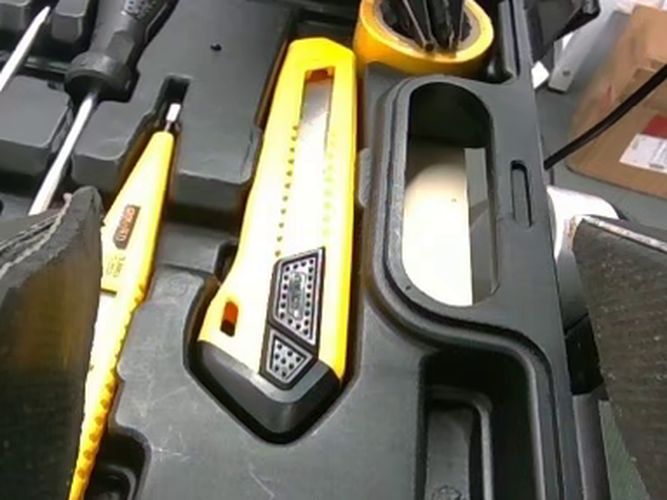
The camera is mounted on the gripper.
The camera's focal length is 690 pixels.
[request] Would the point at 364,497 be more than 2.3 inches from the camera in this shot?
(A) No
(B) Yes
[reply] (B) Yes
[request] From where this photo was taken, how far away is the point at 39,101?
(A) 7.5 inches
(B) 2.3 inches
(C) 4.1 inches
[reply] (A) 7.5 inches
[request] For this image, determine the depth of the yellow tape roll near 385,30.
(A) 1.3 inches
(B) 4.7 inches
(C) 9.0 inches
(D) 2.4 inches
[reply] (C) 9.0 inches
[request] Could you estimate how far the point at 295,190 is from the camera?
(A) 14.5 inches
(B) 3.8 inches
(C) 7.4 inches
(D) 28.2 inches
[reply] (C) 7.4 inches
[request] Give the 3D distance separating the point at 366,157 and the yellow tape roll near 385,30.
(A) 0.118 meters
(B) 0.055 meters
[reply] (B) 0.055 meters
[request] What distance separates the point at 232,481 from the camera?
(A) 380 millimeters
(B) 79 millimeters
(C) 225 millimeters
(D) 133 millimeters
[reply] (D) 133 millimeters
